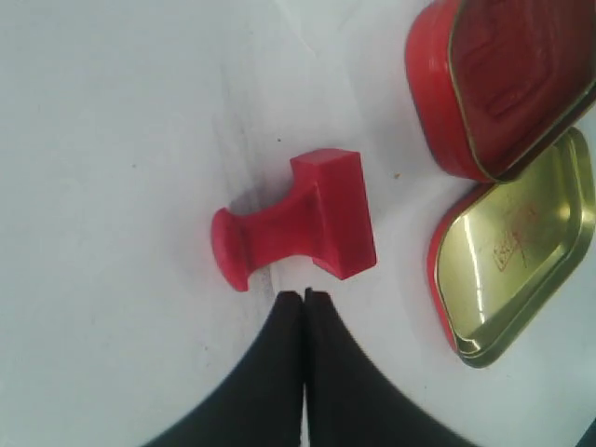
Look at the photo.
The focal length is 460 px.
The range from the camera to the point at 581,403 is 31.4 cm.
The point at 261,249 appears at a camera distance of 14.7 cm.
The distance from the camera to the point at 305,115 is 16.3 cm.
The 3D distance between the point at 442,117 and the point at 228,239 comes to 9.9 cm.
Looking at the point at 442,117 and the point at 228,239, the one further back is the point at 442,117.
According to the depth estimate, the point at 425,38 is 17.4 cm from the camera.
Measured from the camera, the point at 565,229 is 27.4 cm away.
